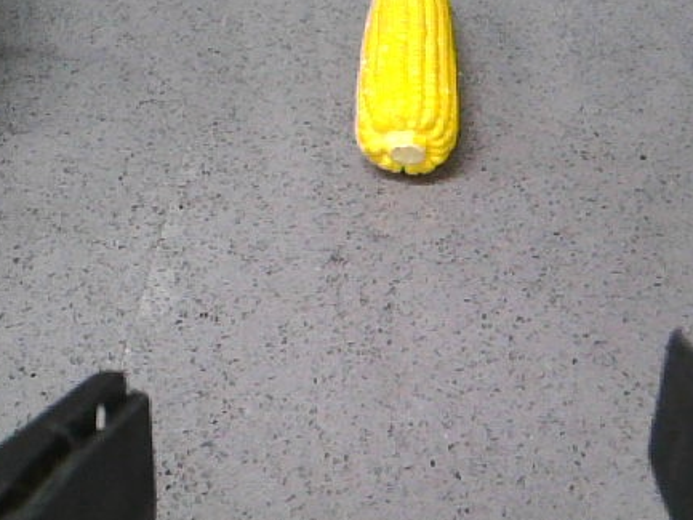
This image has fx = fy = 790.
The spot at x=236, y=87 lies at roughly 44.3 cm from the camera.
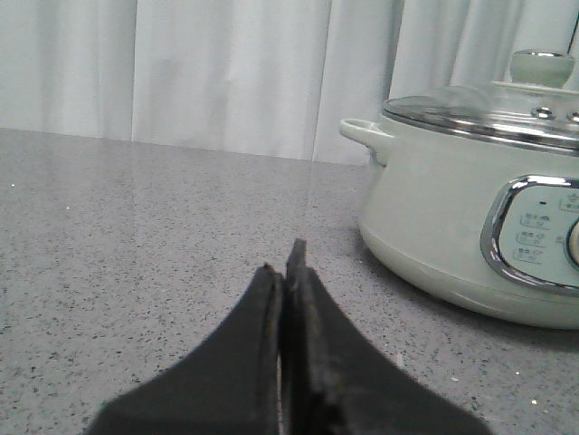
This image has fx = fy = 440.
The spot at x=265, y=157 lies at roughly 77.9 cm from the camera.
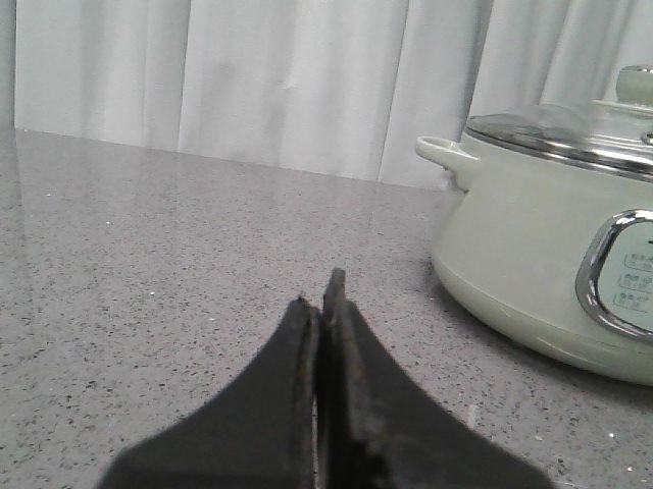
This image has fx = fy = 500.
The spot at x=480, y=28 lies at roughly 71.7 cm from the camera.
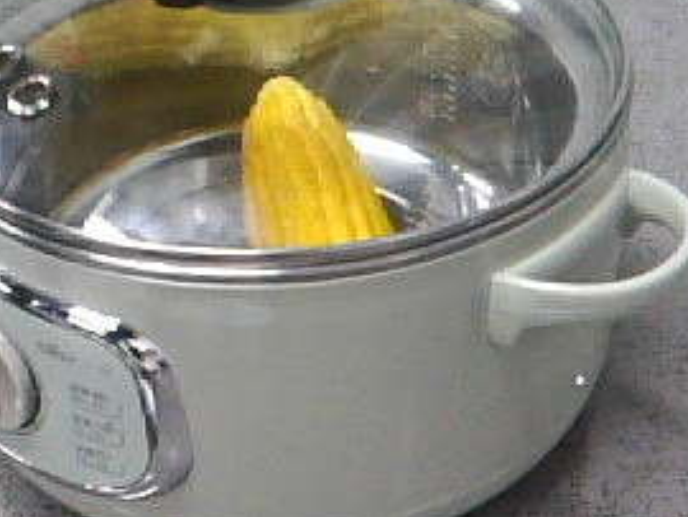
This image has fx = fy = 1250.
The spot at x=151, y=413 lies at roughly 35.0 cm from the camera.
